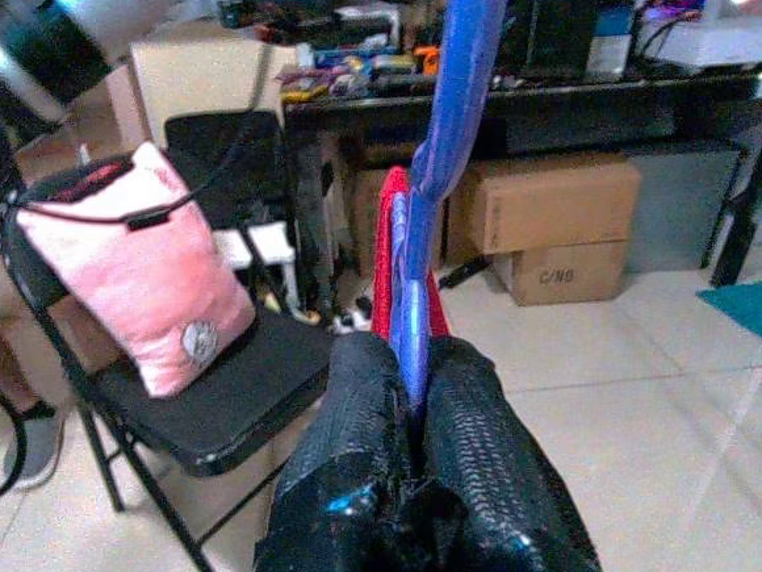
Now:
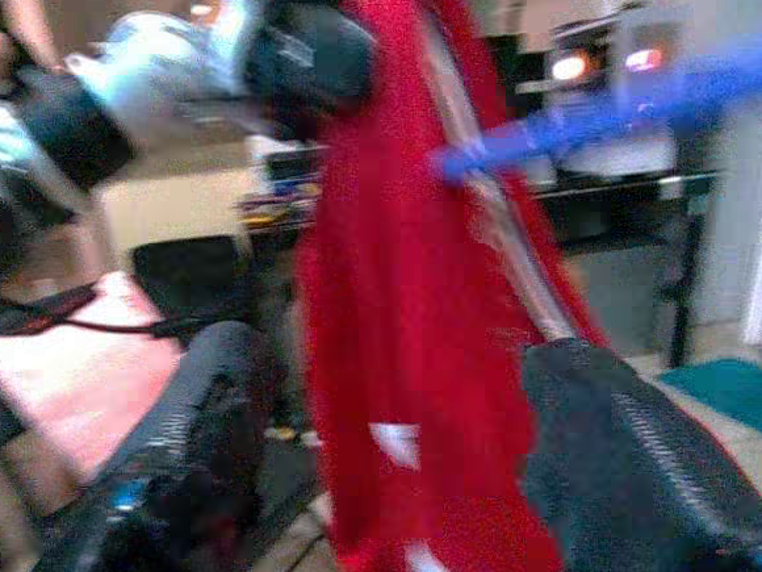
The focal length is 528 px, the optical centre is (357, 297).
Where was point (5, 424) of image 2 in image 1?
[44, 289]
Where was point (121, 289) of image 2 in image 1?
[153, 162]
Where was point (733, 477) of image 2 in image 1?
on the gripper
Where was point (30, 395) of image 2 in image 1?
[66, 263]
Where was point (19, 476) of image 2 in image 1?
[62, 340]
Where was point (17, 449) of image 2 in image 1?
[57, 312]
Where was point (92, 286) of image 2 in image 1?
[128, 156]
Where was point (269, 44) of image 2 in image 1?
out of view
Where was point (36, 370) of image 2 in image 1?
[70, 239]
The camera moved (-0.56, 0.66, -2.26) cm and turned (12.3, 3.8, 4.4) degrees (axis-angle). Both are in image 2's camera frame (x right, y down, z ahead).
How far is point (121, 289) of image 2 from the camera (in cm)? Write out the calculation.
Same point in image 1: (153, 162)
Lens distortion: small
Corrected for the turn = (153, 162) rotated by (-12.3, -3.8, -4.4) degrees = (112, 293)
Parallax in x = 112 - 121 = -9 px, too small to triangulate
Depth by eye: about 91.5 cm
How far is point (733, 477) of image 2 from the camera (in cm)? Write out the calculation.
Same point in image 1: it moves with the camera, so can't triangulate
Depth by eye: about 6.1 cm
